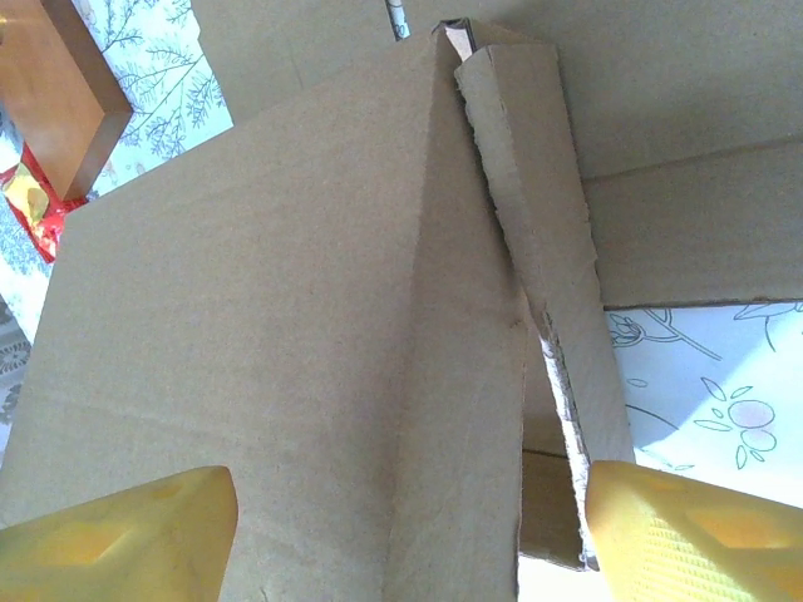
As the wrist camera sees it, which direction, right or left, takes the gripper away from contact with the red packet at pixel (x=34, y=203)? right
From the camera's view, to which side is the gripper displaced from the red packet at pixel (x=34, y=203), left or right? right
